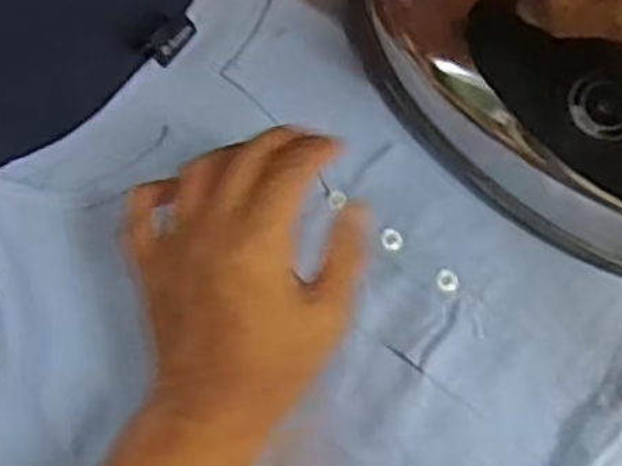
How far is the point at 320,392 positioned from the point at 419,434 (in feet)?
0.160

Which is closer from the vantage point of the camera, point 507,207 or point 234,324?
point 234,324

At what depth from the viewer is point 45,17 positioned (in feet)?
1.342

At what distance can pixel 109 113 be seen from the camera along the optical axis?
39.6cm

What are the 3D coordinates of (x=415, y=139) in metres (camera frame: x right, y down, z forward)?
(0.052, -0.047, 0.417)

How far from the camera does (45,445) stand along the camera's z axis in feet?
1.173

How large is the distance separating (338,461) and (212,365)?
3.96 inches

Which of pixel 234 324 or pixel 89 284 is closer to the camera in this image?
pixel 234 324

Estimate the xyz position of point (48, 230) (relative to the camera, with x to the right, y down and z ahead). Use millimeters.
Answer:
(-124, -1, 370)

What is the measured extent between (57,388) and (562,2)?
26.6cm

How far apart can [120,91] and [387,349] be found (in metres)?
0.184

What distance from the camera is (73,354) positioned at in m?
0.368

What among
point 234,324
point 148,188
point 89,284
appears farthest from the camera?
point 89,284

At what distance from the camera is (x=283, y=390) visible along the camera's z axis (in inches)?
12.35

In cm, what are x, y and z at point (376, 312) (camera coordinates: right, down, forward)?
(3.0, 3.8, 39.2)

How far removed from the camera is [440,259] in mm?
402

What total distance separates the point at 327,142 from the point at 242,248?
6.5 centimetres

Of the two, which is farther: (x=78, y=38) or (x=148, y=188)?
(x=78, y=38)

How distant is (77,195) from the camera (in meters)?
0.378

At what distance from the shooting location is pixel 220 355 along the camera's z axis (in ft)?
1.010

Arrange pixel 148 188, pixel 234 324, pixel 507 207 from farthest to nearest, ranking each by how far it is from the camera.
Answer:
pixel 507 207 → pixel 148 188 → pixel 234 324

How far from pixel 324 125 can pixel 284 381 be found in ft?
0.506

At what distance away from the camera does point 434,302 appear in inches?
15.62
